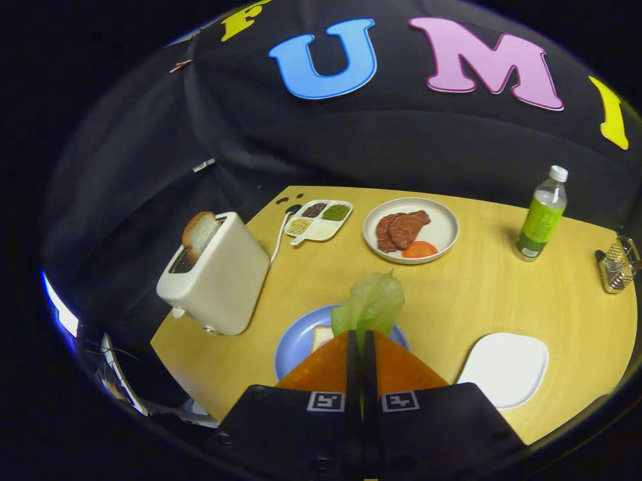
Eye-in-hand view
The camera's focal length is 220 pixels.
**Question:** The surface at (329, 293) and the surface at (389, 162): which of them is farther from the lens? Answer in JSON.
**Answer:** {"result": "surface at (389, 162)"}

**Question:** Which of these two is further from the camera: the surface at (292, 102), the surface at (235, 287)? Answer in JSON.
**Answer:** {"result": "surface at (292, 102)"}

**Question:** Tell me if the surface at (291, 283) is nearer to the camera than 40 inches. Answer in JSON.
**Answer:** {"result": true}

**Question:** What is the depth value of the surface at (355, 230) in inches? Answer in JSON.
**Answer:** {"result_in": 19.5}

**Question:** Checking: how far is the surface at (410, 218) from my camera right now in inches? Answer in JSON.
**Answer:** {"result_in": 17.0}

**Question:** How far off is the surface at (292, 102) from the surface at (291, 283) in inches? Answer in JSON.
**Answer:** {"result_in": 23.3}

